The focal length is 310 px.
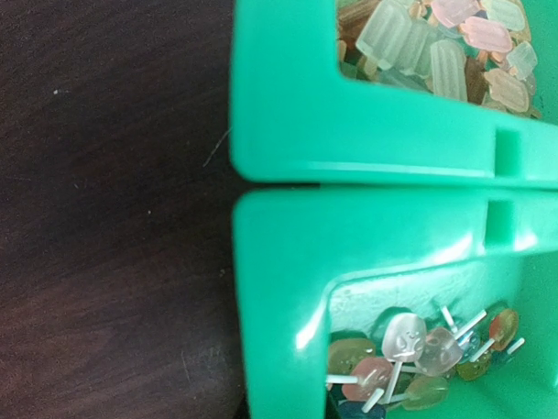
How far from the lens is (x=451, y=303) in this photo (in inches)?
4.86

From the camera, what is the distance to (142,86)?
145 mm

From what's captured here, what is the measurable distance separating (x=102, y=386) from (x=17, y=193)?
12.7 cm

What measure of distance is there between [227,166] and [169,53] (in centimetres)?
7.2

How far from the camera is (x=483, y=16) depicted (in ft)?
0.34

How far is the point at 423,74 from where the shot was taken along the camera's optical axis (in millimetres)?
102

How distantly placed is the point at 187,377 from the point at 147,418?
4.7 cm

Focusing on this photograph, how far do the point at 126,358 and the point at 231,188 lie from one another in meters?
0.12

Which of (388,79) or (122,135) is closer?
(388,79)

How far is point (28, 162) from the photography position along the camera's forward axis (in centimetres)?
13.4

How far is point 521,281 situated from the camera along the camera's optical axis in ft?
0.43

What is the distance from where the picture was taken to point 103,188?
0.474 ft

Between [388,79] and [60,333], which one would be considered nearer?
[388,79]

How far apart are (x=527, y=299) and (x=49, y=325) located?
10.87 inches

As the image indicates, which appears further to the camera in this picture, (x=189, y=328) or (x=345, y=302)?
(x=189, y=328)

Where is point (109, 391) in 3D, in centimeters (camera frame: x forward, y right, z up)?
(15.0, -10.7, -11.2)

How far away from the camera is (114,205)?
0.481ft

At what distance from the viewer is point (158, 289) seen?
0.15 metres

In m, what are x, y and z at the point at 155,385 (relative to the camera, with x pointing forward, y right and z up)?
(0.156, -0.076, -0.106)

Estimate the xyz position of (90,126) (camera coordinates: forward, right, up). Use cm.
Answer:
(14.1, -10.1, 4.5)

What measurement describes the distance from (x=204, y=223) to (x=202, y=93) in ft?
0.22

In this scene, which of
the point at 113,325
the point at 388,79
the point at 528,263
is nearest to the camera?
the point at 388,79

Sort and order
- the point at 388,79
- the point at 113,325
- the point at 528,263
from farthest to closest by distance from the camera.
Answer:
the point at 113,325, the point at 528,263, the point at 388,79
